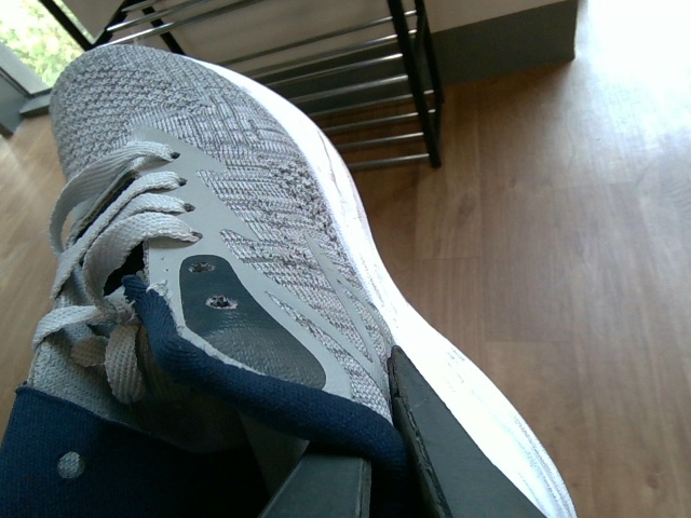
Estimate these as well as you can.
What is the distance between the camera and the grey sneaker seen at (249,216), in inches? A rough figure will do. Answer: ~4 inches
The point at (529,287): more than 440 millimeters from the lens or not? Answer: yes
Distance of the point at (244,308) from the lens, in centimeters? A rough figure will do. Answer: ~8 centimeters
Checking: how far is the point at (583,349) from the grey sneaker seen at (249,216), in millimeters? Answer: ~558 millimeters
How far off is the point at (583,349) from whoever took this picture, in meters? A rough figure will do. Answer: ~0.54 meters
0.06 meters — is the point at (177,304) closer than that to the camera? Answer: no
